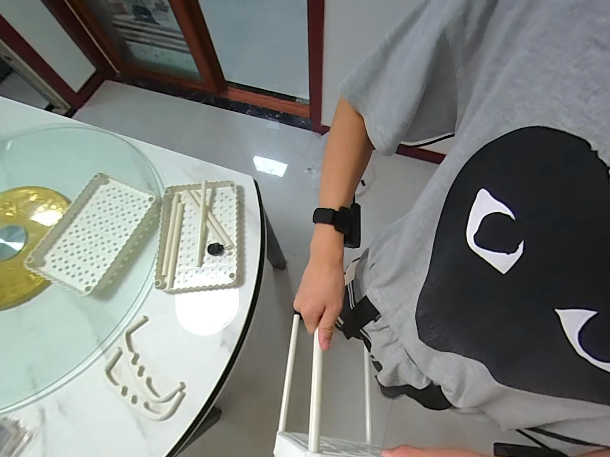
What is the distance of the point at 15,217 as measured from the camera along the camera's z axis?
2.601ft

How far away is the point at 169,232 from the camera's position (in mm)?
736

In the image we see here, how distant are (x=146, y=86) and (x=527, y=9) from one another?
246.5 centimetres

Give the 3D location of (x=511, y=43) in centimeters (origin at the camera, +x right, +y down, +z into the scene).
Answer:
(15.0, -13.4, 20.4)

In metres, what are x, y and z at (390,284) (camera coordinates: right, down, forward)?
(0.113, 0.075, 0.373)

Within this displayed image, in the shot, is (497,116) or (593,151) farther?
(497,116)

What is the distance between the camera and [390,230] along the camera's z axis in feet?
1.477

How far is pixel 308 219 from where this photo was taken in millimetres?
1655

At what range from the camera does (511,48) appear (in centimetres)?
20.7

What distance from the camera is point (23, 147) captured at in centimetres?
84.3

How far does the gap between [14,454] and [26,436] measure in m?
0.034

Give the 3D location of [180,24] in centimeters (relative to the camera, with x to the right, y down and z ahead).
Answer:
(-66.8, -109.7, 152.0)

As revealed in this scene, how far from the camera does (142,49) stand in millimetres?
1830

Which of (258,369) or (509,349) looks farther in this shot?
(258,369)

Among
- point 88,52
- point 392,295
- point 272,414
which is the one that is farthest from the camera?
point 88,52

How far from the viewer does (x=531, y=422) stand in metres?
0.309

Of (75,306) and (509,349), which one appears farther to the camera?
(75,306)

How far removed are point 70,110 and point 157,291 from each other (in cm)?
216.1

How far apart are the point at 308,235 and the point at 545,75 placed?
56.76 inches

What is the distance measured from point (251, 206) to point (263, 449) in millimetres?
1188

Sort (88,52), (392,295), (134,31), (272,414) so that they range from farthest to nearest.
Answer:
(88,52), (134,31), (272,414), (392,295)

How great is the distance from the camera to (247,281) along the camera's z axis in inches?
27.74

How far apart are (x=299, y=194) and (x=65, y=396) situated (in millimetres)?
1316
